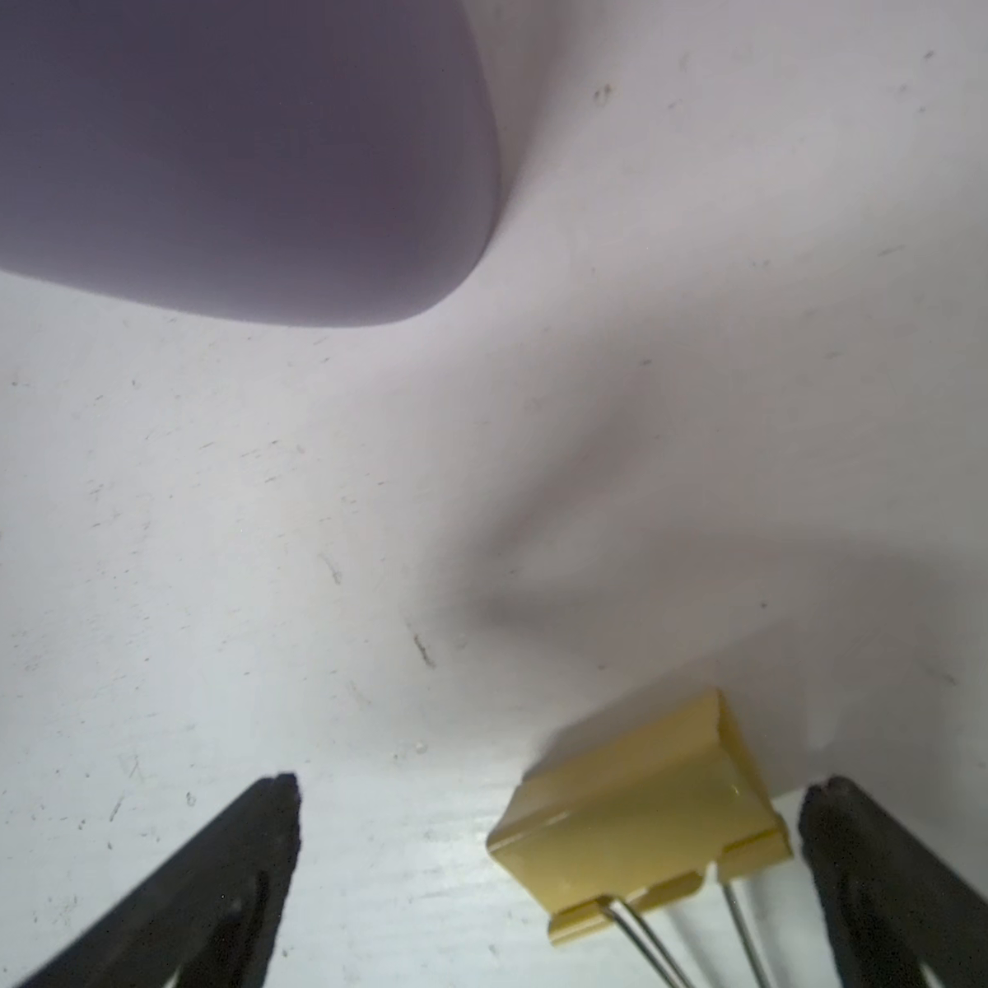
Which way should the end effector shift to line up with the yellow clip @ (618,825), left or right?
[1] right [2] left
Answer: 1
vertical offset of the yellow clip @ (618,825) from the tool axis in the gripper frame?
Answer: Down 0.012 m.
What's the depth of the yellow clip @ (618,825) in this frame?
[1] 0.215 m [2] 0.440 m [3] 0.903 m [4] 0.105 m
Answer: 4
